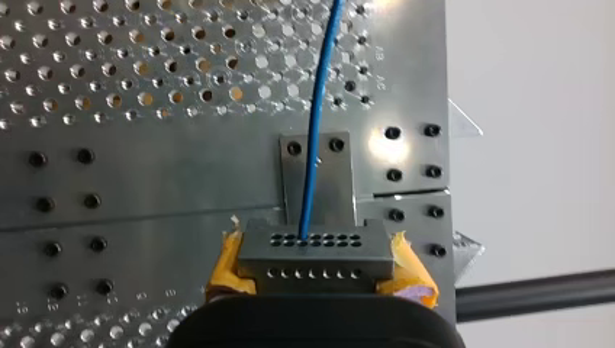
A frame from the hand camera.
The estimated depth of pixel (448, 102) from the camera is 12.9in.
Comparing pixel (553, 254) with pixel (448, 302), the object at greater depth is pixel (553, 254).
Pixel (73, 113) has a depth from the camera of 11.4in.
The real-world distance between pixel (553, 254) and pixel (448, 102) is approximately 7.1in.
The z-distance from the camera to pixel (55, 90) is 11.3in.
